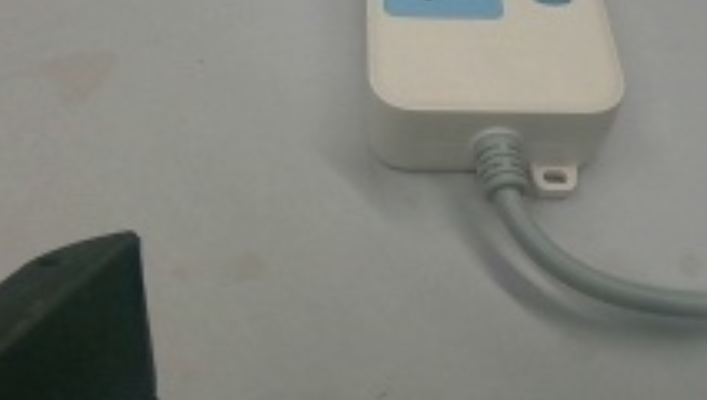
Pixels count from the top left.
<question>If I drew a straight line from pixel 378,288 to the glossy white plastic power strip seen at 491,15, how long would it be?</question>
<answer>8.4 cm</answer>
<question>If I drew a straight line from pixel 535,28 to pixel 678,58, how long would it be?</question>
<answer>6.7 cm</answer>
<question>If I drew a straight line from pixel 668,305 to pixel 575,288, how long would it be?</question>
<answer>2.4 cm</answer>
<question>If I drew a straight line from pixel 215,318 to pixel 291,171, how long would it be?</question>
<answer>4.8 cm</answer>
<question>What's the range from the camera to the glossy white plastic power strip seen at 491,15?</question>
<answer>20.6 cm</answer>
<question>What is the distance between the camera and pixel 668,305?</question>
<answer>17.4 cm</answer>
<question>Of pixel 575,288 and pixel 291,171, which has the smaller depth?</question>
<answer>pixel 575,288</answer>
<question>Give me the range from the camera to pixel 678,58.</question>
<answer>23.6 cm</answer>
